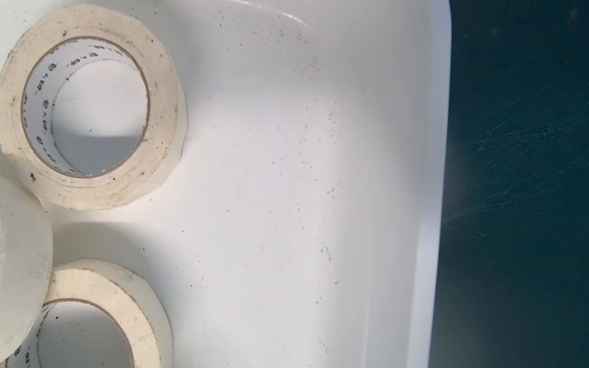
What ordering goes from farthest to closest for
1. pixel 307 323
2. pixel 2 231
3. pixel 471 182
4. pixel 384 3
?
pixel 471 182, pixel 307 323, pixel 384 3, pixel 2 231

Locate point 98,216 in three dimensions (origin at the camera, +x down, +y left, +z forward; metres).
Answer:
(0.020, 0.135, 0.251)

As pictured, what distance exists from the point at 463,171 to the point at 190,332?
0.209 m

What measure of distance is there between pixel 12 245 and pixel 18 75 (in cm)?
10.2

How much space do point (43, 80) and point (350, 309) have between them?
0.247m

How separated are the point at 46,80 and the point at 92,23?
48 mm

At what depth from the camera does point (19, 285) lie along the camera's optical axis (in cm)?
18.5

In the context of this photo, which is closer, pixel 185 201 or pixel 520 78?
pixel 185 201

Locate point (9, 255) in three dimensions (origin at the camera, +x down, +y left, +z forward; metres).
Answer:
(0.035, 0.152, 0.182)

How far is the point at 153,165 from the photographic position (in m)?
0.229

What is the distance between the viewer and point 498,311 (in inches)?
11.66

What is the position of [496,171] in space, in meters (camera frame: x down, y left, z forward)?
(-0.006, -0.129, 0.304)

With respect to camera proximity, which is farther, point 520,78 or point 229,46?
point 520,78

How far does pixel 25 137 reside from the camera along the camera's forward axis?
21.8cm

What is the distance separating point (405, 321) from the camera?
0.654ft

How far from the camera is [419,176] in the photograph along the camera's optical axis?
0.687 feet

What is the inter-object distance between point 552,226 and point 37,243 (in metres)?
0.330

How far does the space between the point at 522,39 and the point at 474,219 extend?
11.6 centimetres

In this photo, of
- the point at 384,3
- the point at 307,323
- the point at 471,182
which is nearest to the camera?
the point at 384,3

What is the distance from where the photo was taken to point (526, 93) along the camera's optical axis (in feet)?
1.025

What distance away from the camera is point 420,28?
0.730ft

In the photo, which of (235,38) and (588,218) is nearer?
(235,38)

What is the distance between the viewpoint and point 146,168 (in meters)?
0.228
